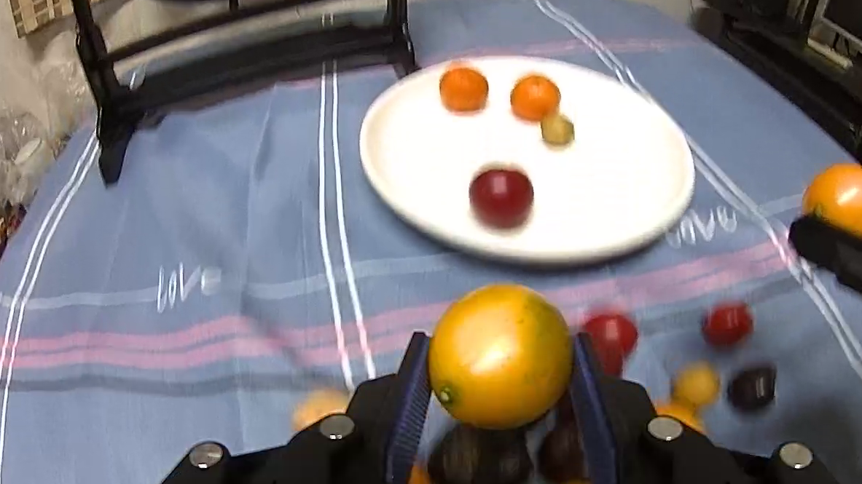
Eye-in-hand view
Q1. Does the round orange citrus fruit at pixel 500,346 exceed the width that fits between gripper fingers opened to 6.2cm?
A1. no

Q2. To get the white plate at pixel 610,192 over to the round orange citrus fruit at pixel 500,346, would it have to move closer to the camera or farther from the camera?
A2. closer

Q3. is the white plate at pixel 610,192 down or up from the round orange citrus fruit at pixel 500,346 in the photo? one word answer
A3. up

